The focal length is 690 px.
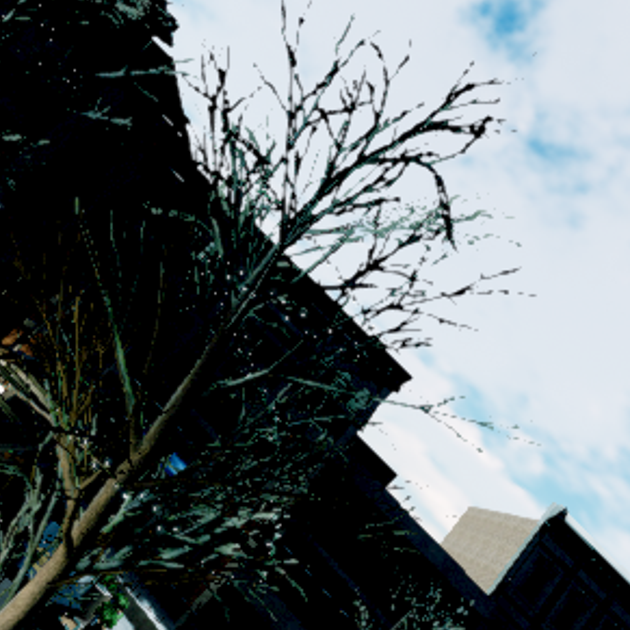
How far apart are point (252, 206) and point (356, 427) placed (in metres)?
20.2

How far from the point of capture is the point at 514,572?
1226 inches

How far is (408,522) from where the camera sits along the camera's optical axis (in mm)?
29951

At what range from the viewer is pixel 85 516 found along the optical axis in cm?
720

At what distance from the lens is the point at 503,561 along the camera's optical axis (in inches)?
1380

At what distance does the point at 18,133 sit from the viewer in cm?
1095

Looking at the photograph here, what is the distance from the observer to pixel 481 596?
2973 cm

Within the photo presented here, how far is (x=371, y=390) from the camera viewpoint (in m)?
28.5

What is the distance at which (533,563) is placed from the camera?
31.4 m

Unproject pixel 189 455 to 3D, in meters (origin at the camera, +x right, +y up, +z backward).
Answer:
(-4.74, -4.86, -27.26)

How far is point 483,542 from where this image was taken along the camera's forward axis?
39.1 meters

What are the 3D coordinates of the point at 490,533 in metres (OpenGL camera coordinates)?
(8.80, -10.46, -39.17)

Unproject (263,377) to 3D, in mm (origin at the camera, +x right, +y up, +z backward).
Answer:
(-517, -522, -6937)
